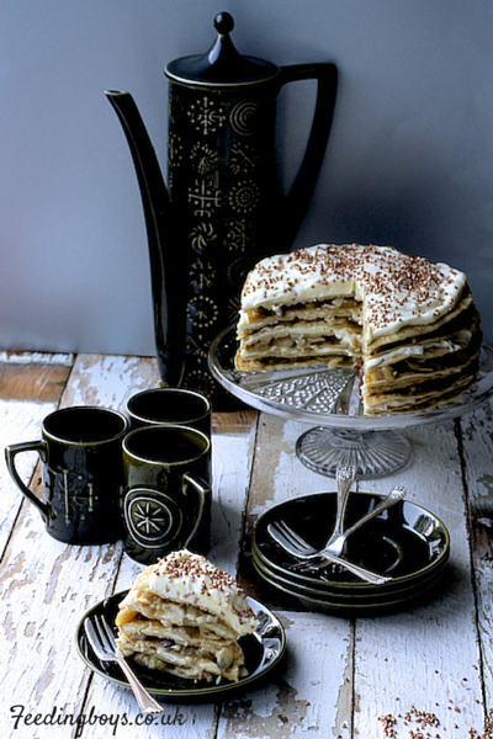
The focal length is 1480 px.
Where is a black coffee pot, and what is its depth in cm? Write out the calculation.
Position in the image: (217, 193)
Edges: (176, 386), (232, 20)
Apparent size = √((232 - 176)² + (386 - 20)²) = 370 px
Real size ≈ 31.6 cm
Depth = focal length · real size / apparent size = 1480 · 31.6 / 370 = 126.4 cm
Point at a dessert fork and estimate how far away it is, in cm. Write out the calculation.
Position in the image: (316, 553)
Edges: (268, 529), (387, 581)
Apparent size = √((387 - 268)² + (581 - 529)²) = 130 px
Real size ≈ 9.5 cm
Depth = focal length · real size / apparent size = 1480 · 9.5 / 130 = 108.2 cm
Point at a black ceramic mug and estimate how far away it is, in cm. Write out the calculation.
Position in the image: (165, 492)
Edges: (162, 556), (169, 426)
Apparent size = √((169 - 162)² + (556 - 426)²) = 130 px
Real size ≈ 9.3 cm
Depth = focal length · real size / apparent size = 1480 · 9.3 / 130 = 105.9 cm
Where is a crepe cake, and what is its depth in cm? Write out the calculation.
Position in the image: (364, 323)
Edges: (243, 296), (480, 347)
Apparent size = √((480 - 243)² + (347 - 296)²) = 242 px
Real size ≈ 19.6 cm
Depth = focal length · real size / apparent size = 1480 · 19.6 / 242 = 119.9 cm
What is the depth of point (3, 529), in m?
1.131
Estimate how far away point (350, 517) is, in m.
1.103
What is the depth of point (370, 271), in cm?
120.8
